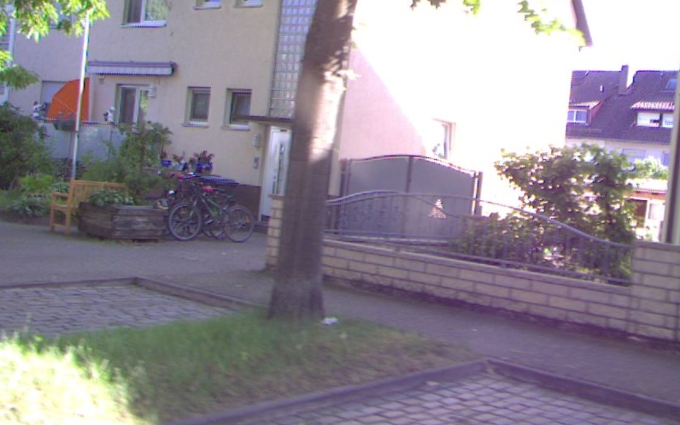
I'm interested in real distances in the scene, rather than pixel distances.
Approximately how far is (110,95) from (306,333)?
59.9 ft

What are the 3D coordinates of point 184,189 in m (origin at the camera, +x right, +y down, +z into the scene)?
(-3.12, -0.45, 18.78)

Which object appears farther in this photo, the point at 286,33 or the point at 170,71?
the point at 170,71

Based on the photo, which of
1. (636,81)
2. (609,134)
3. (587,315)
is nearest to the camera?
(587,315)

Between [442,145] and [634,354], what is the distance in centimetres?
1423

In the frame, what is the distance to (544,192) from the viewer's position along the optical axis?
47.9 ft

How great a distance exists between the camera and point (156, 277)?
1114 centimetres

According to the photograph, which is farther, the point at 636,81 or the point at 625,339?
the point at 636,81

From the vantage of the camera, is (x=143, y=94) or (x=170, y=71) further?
(x=143, y=94)

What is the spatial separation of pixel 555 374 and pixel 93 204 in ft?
32.8

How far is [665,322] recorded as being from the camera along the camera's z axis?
8.18m

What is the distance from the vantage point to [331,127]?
290 inches

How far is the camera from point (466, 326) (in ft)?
29.8

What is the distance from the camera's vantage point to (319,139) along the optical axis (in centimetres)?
727

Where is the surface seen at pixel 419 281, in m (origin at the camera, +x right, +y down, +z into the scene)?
(1.00, 0.83, 10.46)

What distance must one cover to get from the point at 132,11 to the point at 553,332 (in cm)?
1778

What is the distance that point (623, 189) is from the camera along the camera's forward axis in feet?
45.9

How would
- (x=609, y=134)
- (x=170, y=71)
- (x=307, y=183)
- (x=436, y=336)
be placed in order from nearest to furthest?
1. (x=307, y=183)
2. (x=436, y=336)
3. (x=170, y=71)
4. (x=609, y=134)

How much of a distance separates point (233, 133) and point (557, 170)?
28.5ft

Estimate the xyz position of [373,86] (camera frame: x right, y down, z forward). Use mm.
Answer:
(787, -2665, 18945)

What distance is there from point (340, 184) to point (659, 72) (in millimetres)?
47392

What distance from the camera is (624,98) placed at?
58.4 m

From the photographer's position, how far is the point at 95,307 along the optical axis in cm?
924
